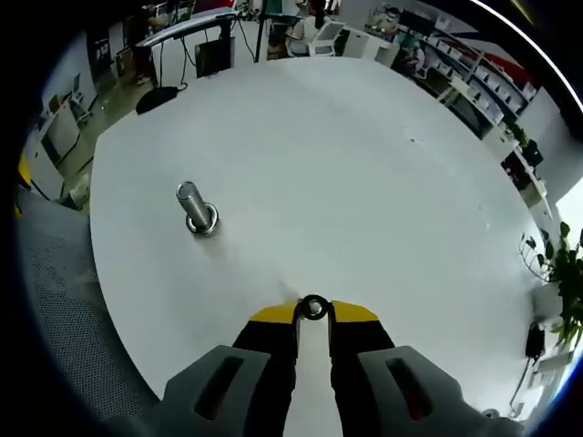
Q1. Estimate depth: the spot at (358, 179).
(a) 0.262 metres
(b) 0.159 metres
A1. a

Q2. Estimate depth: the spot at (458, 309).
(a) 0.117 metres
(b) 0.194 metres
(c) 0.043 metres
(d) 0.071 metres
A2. b

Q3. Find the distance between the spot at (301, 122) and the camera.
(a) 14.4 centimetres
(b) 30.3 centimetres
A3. b

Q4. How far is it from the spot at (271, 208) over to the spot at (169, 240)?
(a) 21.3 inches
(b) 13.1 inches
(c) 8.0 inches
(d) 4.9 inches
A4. d

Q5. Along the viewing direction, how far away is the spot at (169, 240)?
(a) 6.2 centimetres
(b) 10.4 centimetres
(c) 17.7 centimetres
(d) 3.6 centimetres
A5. c

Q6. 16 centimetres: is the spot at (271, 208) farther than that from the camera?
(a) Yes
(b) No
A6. a

